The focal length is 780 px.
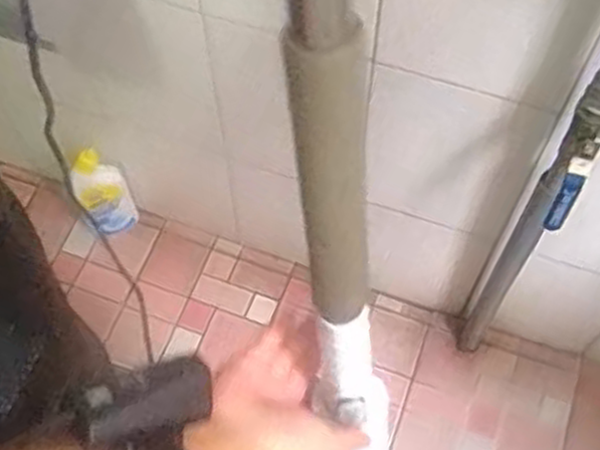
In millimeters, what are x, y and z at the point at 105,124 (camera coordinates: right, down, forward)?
(-316, -163, 1261)

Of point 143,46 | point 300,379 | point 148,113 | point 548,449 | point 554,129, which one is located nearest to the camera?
point 300,379

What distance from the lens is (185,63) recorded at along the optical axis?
101.8 cm

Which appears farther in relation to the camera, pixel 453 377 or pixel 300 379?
pixel 453 377

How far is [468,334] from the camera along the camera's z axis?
4.571 feet

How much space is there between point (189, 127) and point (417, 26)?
1.577 ft

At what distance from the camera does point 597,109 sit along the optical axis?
2.368 feet

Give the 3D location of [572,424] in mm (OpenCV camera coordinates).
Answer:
(463, 339, 1342)

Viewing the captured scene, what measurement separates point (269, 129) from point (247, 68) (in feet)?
0.418

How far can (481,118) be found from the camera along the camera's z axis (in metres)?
0.910

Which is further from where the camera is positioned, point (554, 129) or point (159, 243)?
point (159, 243)

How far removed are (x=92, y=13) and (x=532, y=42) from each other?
55.0 cm

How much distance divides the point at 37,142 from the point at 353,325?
0.929 meters

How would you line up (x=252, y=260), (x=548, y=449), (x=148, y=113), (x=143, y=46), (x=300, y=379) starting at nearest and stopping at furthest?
(x=300, y=379)
(x=143, y=46)
(x=148, y=113)
(x=548, y=449)
(x=252, y=260)

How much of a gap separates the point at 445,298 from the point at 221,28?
69.6cm

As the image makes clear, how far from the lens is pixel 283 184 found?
1.183 meters

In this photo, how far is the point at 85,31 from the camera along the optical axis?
1.044 metres

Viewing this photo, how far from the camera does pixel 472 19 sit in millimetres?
766

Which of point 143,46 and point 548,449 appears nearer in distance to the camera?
point 143,46

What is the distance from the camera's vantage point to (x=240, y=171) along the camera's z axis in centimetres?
121.6

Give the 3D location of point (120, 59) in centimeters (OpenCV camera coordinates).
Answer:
(-24.8, -22.8, 107.5)

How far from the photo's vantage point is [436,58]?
82.3 cm

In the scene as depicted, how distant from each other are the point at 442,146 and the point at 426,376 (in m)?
0.545
